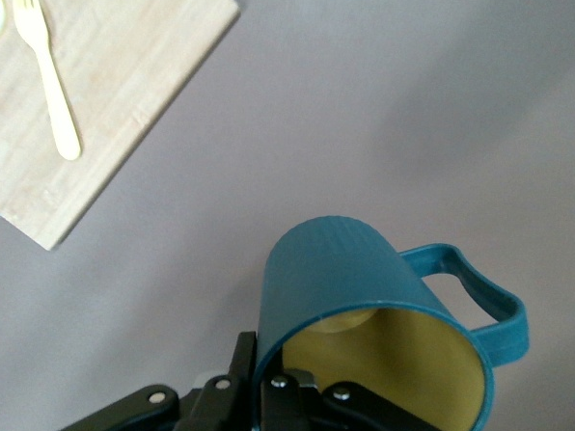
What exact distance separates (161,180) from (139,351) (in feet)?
0.699

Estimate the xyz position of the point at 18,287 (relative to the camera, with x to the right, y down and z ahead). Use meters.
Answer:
(-0.309, 0.083, 0.424)

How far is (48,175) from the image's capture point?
1.242 feet

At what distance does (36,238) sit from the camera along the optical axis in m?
0.400

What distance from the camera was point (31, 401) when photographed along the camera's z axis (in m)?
0.467

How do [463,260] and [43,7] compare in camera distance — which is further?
[43,7]

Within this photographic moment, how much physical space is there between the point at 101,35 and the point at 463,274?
363 millimetres

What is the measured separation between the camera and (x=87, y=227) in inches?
15.99

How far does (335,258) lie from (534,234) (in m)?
0.372

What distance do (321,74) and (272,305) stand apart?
28.7cm

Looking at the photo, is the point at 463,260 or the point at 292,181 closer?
the point at 463,260

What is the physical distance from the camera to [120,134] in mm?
369

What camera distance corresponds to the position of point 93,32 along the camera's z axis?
342 mm

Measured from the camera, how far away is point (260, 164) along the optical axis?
394 millimetres

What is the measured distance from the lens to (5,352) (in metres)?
0.447

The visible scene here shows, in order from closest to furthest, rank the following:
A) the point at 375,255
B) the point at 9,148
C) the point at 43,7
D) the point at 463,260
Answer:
the point at 375,255
the point at 463,260
the point at 43,7
the point at 9,148

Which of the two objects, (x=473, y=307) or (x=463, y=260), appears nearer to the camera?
(x=463, y=260)

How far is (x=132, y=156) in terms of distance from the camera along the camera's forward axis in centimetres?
38.9

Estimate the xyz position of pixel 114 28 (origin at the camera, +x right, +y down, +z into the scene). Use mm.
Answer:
(-161, -174, 342)

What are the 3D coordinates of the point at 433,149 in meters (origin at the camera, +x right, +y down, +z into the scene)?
(0.153, -0.069, 0.391)

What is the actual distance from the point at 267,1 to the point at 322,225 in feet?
0.870

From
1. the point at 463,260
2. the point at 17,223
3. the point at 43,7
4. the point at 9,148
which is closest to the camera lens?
the point at 463,260

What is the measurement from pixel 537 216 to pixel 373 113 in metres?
0.218
